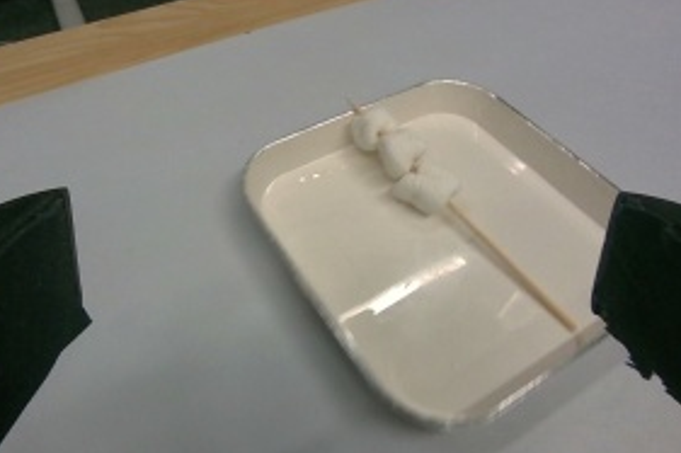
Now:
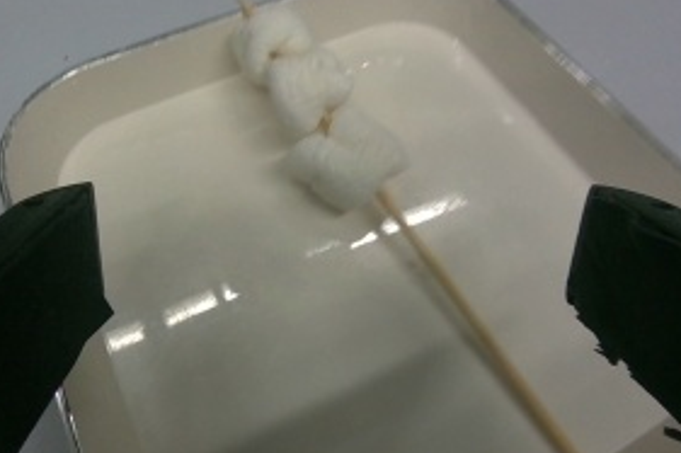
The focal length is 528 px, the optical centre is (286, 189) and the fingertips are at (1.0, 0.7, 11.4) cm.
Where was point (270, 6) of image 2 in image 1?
[371, 106]
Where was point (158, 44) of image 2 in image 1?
[313, 129]
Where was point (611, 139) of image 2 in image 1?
[572, 173]
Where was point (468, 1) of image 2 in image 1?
[478, 99]
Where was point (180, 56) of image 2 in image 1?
[322, 136]
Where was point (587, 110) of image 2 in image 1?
[556, 157]
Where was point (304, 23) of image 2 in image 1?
[391, 115]
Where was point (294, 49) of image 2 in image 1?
[391, 129]
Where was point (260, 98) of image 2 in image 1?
[368, 158]
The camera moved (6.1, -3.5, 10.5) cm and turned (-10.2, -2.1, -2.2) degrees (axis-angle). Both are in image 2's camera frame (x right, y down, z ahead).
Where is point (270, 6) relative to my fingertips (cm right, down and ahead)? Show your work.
Same point in image 1: (371, 106)
Lens distortion: small
With the camera's turn undone = (371, 106) rotated by (10.2, 2.1, 2.2) degrees = (401, 9)
Shift in x = 401 − 270 = 131 px
Pixels from centre = 401 − 286 = 115 px
Depth = (focal length × move right − pixels from centre × move ahead) ÷ shift = (528 × 6.1 − 115 × 10.5) ÷ 131 = (3220.8 − 1207.5) ÷ 131 = 2013.3 ÷ 131 = 15.4 cm
Right of the camera = (x − centre x) × depth ÷ focal length = (270 − 286) × 15.4 ÷ 528 = -0.5 cm
Down from the camera = (y − centre y) × depth ÷ focal length = (6 − 189) × 15.4 ÷ 528 = -5.3 cm
Offset = (right, down, depth) − fingertips = (-0.5, -5.3, 15.4) − (1.0, 0.7, 11.4) = (-1.5, -6.0, 4.0) cm
Between the fingers? no
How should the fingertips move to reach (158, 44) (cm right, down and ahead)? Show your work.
Same point in image 1: (313, 129)
Lens distortion: small
With the camera's turn undone = (313, 129) rotated by (10.2, 2.1, 2.2) degrees = (338, 32)
Shift in x = 338 − 158 = 180 px
Pixels from centre = 338 − 286 = 52 px
Depth = (focal length × move right − pixels from centre × move ahead) ÷ shift = (528 × 6.1 − 52 × 10.5) ÷ 180 = (3220.8 − 546) ÷ 180 = 2674.8 ÷ 180 = 14.9 cm
Right of the camera = (x − centre x) × depth ÷ focal length = (158 − 286) × 14.9 ÷ 528 = -3.6 cm
Down from the camera = (y − centre y) × depth ÷ focal length = (44 − 189) × 14.9 ÷ 528 = -4.1 cm
Offset = (right, down, depth) − fingertips = (-3.6, -4.1, 14.9) − (1.0, 0.7, 11.4) = (-4.6, -4.8, 3.5) cm
Between the fingers? no
